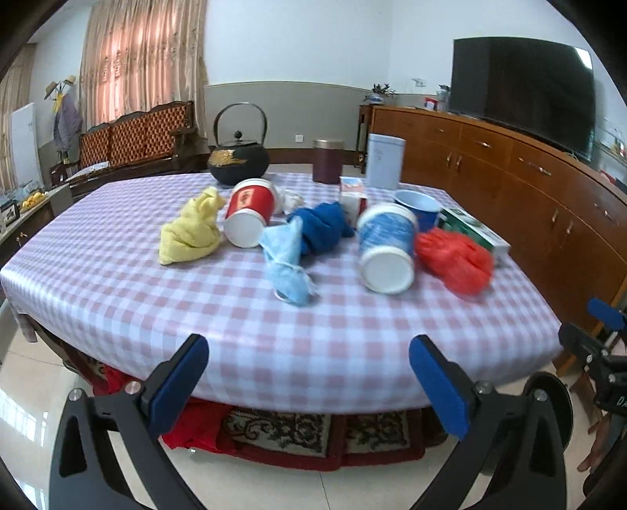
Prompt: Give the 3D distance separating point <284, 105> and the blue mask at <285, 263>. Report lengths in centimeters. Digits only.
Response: 259.8

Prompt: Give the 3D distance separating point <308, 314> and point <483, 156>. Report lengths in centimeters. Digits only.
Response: 129.9

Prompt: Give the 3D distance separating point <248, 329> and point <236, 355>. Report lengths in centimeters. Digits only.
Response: 2.5

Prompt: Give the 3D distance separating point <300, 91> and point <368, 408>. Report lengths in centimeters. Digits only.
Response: 274.8

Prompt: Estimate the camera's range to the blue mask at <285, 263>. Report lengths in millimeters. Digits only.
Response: 214

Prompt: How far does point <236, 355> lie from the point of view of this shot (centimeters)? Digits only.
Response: 17.6

